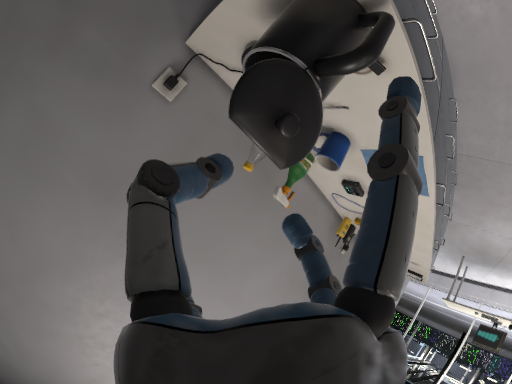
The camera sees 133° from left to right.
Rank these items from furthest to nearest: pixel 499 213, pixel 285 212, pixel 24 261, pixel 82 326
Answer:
pixel 499 213, pixel 285 212, pixel 82 326, pixel 24 261

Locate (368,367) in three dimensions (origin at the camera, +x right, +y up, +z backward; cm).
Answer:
(1.9, -2.9, -2.5)

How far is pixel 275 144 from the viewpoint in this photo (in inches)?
8.50

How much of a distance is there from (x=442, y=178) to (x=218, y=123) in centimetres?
90.6

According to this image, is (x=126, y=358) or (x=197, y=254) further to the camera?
(x=197, y=254)

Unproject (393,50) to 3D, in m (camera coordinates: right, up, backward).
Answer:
(0.238, 0.245, -0.274)

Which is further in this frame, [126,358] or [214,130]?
[214,130]

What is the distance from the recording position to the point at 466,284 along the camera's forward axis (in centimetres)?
258.6

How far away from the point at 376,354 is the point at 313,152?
81.7 centimetres

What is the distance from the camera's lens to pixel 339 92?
457 mm

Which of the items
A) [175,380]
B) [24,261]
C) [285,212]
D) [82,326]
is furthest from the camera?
[285,212]

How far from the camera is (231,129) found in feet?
2.513

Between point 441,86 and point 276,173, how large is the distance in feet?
2.461

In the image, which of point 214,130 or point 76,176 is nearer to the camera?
point 76,176

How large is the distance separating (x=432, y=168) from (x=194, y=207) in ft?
2.460

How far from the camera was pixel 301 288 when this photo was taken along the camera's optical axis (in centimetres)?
123.4

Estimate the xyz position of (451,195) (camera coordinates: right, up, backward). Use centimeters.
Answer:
(146.8, -2.6, -119.7)

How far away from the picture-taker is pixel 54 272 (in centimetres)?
47.8

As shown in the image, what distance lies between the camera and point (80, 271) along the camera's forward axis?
537mm

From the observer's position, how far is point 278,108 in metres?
0.201

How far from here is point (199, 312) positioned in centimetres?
10.6

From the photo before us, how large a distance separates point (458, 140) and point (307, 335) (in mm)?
1836

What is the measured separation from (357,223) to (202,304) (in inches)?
34.63
